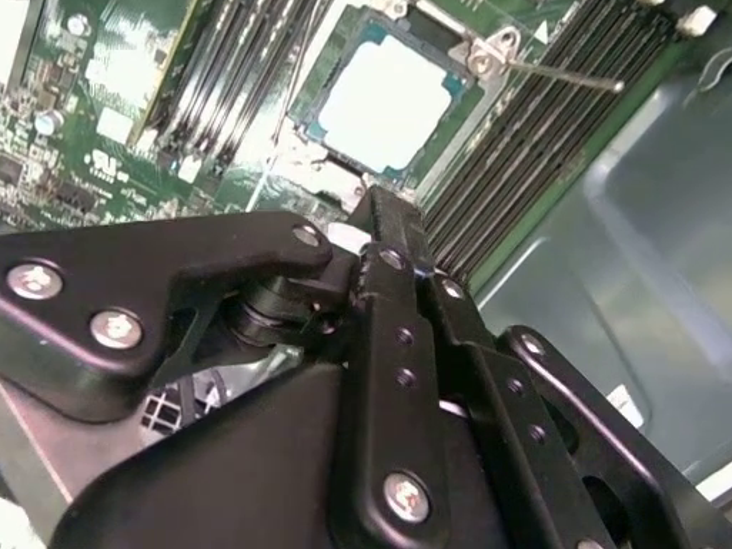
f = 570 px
In terms of distance from the camera, does the point at column 314, row 194 exceed the point at column 585, row 288? Answer yes or no.
yes
Depth to the point at column 260, row 23, please. Reply in plain English.
The depth of the point at column 260, row 23 is 21.5 cm.
Say the depth of the point at column 33, row 418. Reply in plain English.
The point at column 33, row 418 appears at a camera distance of 6.4 cm.
Could you tell me how far apart the point at column 33, row 418 and the point at column 59, row 274 really are? Reply in plain English.
The vector from the point at column 33, row 418 to the point at column 59, row 274 has a length of 1.8 cm.
Distance from the point at column 314, row 194 to the point at column 260, row 23? Reply in plain English.
The distance separating the point at column 260, row 23 and the point at column 314, row 194 is roughly 7.7 cm.
